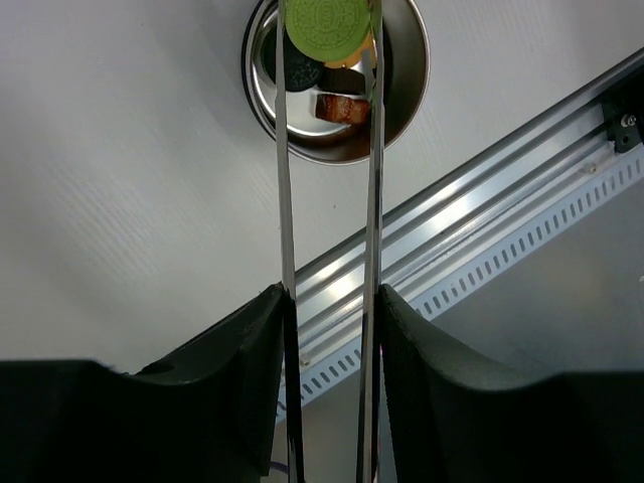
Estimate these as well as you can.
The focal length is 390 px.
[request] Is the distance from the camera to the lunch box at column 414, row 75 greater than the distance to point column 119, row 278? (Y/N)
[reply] N
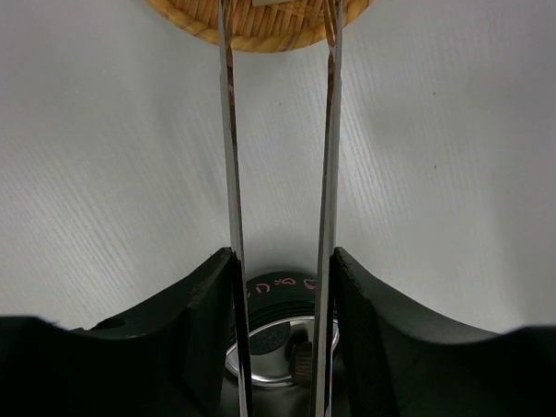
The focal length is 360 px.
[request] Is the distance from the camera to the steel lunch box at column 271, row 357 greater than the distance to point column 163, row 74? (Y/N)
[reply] Y
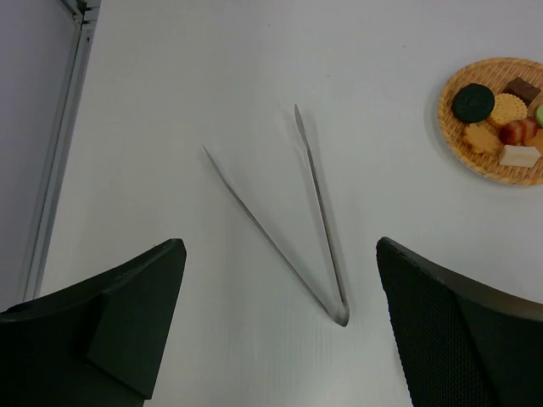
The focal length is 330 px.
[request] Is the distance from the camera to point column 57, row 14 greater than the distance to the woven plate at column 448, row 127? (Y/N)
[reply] Y
